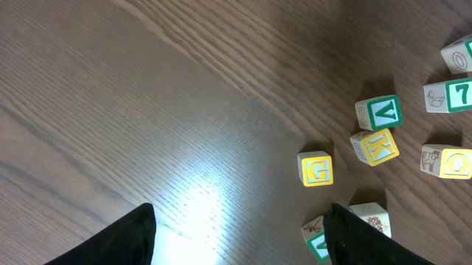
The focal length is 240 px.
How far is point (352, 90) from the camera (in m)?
0.262
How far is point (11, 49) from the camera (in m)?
0.289
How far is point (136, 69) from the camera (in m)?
0.279
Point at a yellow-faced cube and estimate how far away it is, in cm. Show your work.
Position in the image: (315, 163)
Opposite edges: (299, 170), (332, 167)
Apparent size = sqrt((332 - 299)^2 + (170 - 167)^2) = 33 px
Real size ≈ 3.3 cm
Depth = focal length * real size / apparent size = 240 * 3.3 / 33 = 24.0 cm
